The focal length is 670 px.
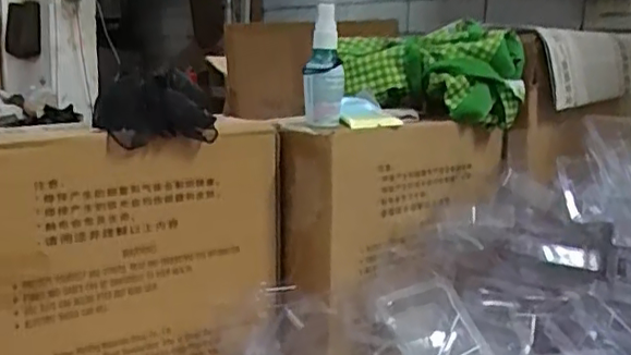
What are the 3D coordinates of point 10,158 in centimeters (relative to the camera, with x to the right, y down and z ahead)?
(-23.3, -1.5, 51.7)

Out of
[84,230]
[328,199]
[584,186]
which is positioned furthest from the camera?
[584,186]

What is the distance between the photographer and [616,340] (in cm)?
59.4

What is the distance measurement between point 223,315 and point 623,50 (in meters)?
0.58

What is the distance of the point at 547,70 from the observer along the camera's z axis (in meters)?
0.76

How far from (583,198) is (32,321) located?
1.738 ft

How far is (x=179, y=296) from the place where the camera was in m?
0.62

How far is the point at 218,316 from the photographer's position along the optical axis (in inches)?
25.16

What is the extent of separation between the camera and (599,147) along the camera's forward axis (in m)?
0.68

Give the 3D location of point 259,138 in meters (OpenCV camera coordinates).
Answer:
(-0.053, -0.037, 0.637)

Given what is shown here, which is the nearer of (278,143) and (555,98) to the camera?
(278,143)

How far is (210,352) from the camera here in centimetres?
64.3

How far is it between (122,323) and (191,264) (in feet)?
0.26

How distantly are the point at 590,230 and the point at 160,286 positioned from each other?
16.87 inches

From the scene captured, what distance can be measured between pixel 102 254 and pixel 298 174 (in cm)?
18.6

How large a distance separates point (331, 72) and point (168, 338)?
29.0 cm

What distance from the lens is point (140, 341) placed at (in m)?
0.61

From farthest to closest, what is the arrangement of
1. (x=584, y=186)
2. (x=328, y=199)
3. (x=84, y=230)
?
(x=584, y=186), (x=328, y=199), (x=84, y=230)

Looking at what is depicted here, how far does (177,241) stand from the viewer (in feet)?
2.01

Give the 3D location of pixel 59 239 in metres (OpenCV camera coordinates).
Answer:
(-0.208, 0.050, 0.550)

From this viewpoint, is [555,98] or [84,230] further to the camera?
[555,98]

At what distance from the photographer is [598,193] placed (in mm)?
680

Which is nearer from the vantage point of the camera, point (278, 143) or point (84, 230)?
point (84, 230)
